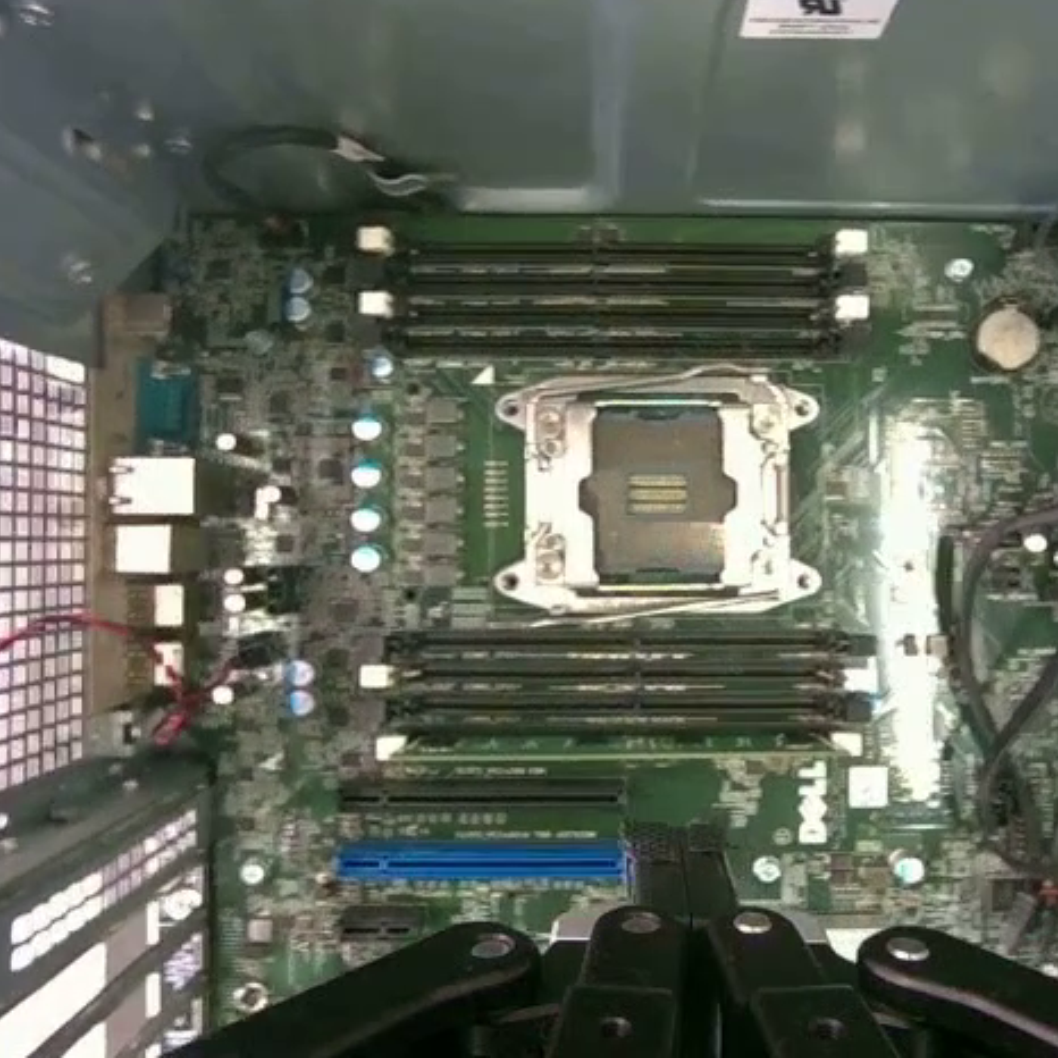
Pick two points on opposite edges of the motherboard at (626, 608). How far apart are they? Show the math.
Physical size ≈ 24.9 cm
Endpoints: (147, 621), (942, 601)
Size in the image = sqrt((942 - 147)^2 + (621 - 601)^2) = 795 px
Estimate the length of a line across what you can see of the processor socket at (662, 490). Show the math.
Physical size ≈ 8.4 cm
Endpoints: (526, 493), (787, 489)
Size in the image = sqrt((787 - 526)^2 + (493 - 489)^2) = 261 px
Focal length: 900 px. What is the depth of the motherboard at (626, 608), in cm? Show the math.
Distance = focal length * physical size / size in the image = 900 * 24.9 / 795 = 28.2 cm
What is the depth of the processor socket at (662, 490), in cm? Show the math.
Distance = focal length * physical size / size in the image = 900 * 8.4 / 261 = 29.0 cm
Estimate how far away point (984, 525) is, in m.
0.29
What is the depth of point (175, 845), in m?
0.26
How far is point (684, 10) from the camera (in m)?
0.18
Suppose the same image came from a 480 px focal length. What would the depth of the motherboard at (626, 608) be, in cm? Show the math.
Distance = focal length * physical size / size in the image = 480 * 24.9 / 795 = 15.0 cm
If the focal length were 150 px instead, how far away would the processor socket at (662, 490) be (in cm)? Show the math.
Distance = focal length * physical size / size in the image = 150 * 8.4 / 261 = 4.8 cm
